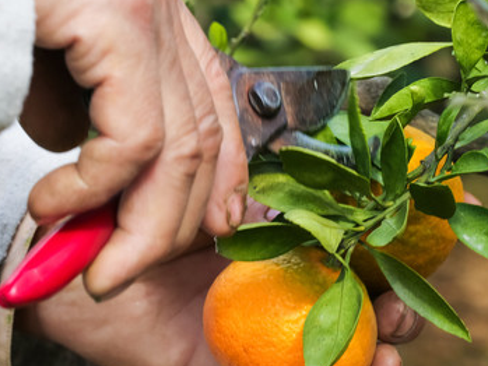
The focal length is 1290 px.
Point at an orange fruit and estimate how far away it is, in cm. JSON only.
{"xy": [277, 330], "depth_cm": 52.7}
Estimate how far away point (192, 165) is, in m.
0.472
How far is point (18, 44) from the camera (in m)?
0.448
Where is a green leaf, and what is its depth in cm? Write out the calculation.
Position in the image: (390, 59)
Opposite edges: (339, 67), (449, 44)
Apparent size = sqrt((449 - 339)^2 + (67 - 44)^2) = 112 px
True size: about 4.7 cm
Distance = focal length * true size / apparent size = 1290 * 4.7 / 112 = 54.1 cm
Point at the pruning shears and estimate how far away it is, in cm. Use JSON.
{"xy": [262, 132], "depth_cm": 55.3}
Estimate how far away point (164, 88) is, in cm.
46.8
